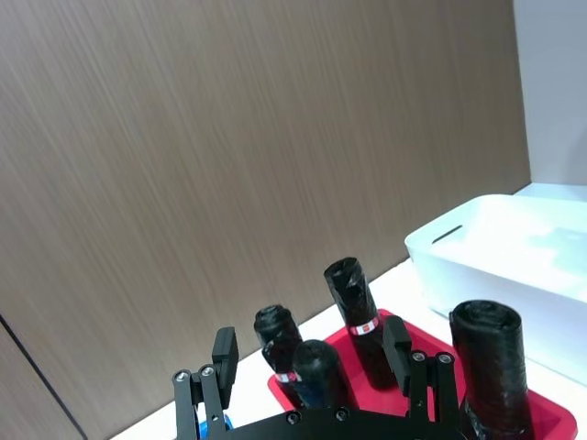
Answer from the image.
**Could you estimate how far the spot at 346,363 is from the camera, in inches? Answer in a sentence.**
Measured from the camera, the spot at 346,363 is 17.7 in away.

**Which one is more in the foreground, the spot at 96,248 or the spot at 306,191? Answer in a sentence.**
From the camera's viewpoint, the closer of the spot at 96,248 and the spot at 306,191 is the spot at 96,248.

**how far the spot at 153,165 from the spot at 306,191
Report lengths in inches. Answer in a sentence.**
Measured point to point, the spot at 153,165 and the spot at 306,191 are 9.2 in apart.

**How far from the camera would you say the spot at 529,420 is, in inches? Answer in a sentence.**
From the lens, the spot at 529,420 is about 11.2 in away.

